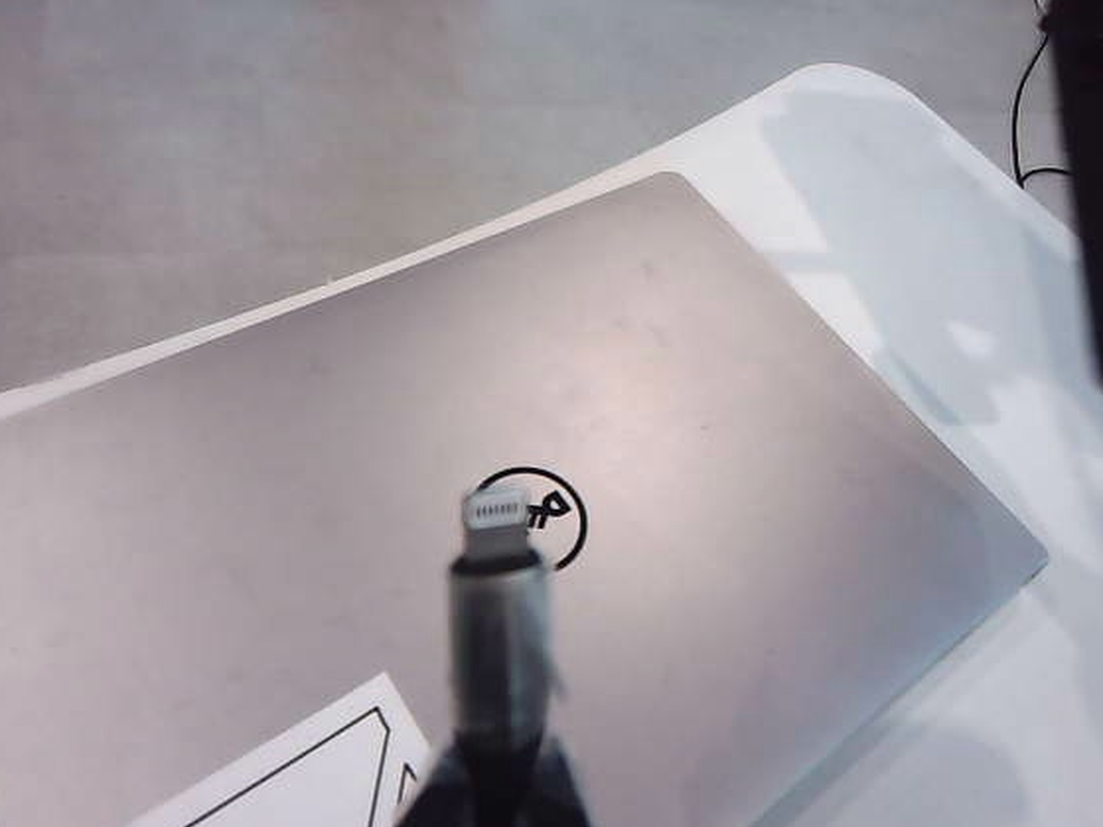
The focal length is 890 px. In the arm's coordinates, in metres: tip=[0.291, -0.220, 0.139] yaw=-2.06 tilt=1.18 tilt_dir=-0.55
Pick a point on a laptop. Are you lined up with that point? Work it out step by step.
Laptop: pixel (208, 539)
Going straight down, the gripper lands at: (503, 771)
Offset right in the picture ≈ -0.085 m
Offset up in the picture ≈ 0.108 m
Picture right, in the arm's axes = (cos(yaw), sin(yaw)) = (cos(-2.06), sin(-2.06)) = (-0.470, -0.883)
Picture up, in the arm's axes = (-sin(yaw), cos(yaw)) = (0.883, -0.470)
Move = offset right × picture right + offset up × picture up = -0.085 × (-0.470, -0.883) + 0.108 × (0.883, -0.470) = (0.135, 0.024) m
Target = tip + move = (0.291, -0.220) + (0.135, 0.024) = (0.426, -0.196) m
Length of the move = √(0.135² + 0.024²) = 0.137 m
Lined up (within 0.02 m)? 0.137 ≥ 0.02, so no
